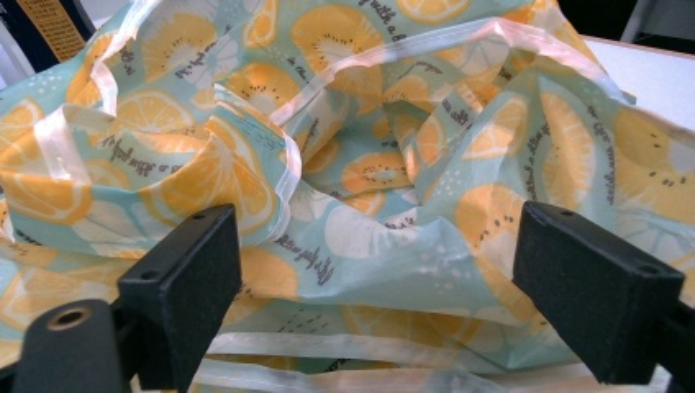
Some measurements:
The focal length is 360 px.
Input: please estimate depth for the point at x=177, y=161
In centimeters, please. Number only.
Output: 8.9
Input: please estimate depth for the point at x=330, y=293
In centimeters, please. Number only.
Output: 11.2
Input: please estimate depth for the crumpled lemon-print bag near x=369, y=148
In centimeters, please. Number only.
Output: 21.8
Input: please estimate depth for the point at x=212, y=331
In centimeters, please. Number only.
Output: 7.4
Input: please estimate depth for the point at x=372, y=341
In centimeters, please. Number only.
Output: 12.3
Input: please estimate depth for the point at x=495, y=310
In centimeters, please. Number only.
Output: 10.2
